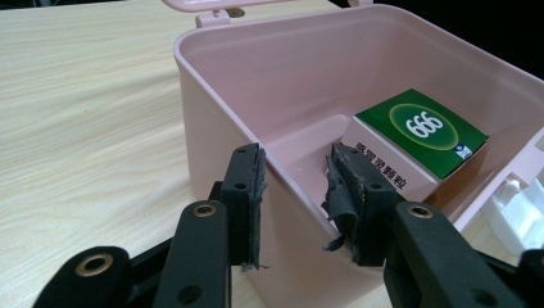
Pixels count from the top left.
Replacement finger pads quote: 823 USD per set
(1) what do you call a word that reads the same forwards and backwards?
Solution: It's called a palindrome.
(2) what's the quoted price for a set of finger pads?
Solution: 823 USD per set
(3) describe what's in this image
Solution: A black gripper is at the side of a pink plastic bin on a light wood-look surface, with a green and white carton inside the bin.
(4) So which is further, point x=284, y=135 or the box wall at x=220, y=108?
Solution: point x=284, y=135
(5) If I'm looking through this camera, how far away is point x=334, y=125? No need to be exact.
Solution: 31cm
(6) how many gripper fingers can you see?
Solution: There are two gripper fingers in view.
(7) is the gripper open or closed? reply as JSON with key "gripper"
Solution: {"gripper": "open"}
